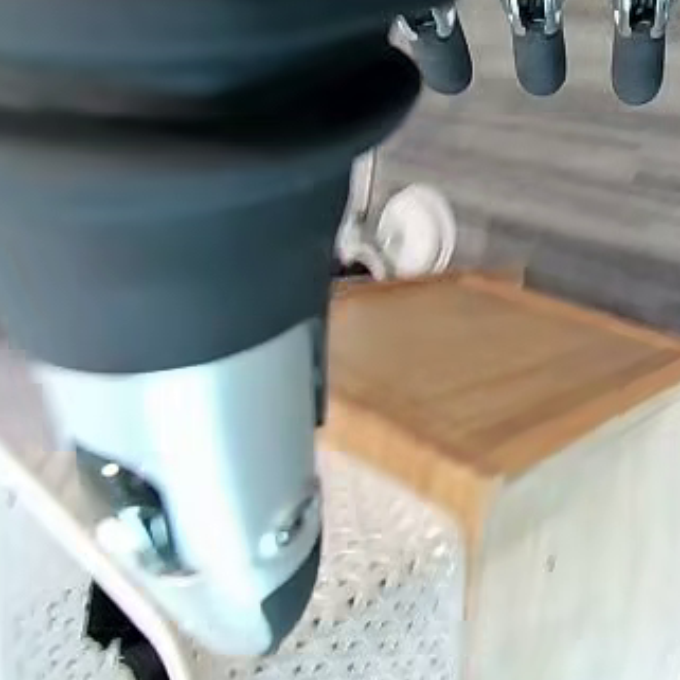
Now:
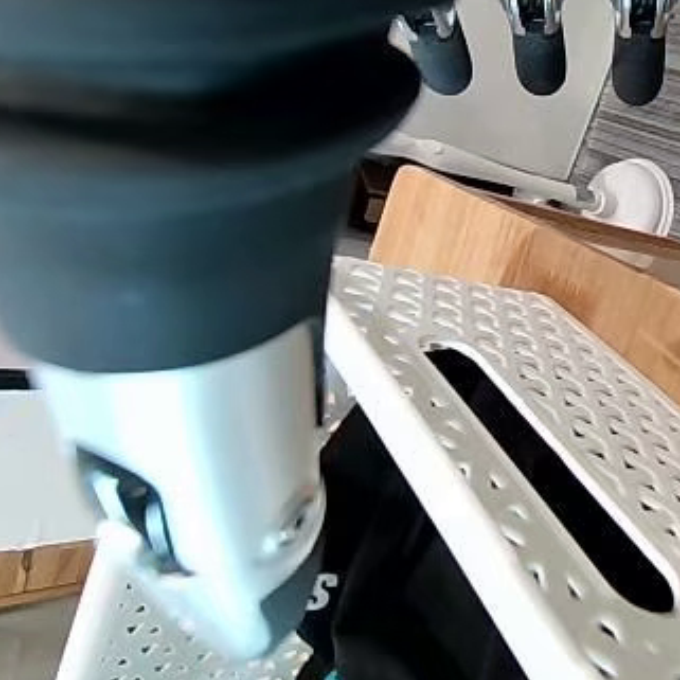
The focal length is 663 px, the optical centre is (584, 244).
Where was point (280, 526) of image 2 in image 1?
on the gripper
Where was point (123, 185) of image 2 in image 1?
on the gripper
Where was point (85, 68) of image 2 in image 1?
on the gripper
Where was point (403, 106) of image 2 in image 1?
on the gripper
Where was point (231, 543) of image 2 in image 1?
on the gripper
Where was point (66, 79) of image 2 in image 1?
on the gripper
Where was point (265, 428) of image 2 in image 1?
on the gripper
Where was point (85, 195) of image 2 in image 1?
on the gripper
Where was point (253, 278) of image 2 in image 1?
on the gripper
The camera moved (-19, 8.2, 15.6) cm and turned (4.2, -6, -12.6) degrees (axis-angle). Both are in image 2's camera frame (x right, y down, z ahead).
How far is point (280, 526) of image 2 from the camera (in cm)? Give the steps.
Same point in image 1: it moves with the camera, so can't triangulate
Estimated depth ≈ 7.8 cm
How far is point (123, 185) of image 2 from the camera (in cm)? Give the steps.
Same point in image 1: it moves with the camera, so can't triangulate
Estimated depth ≈ 4.9 cm
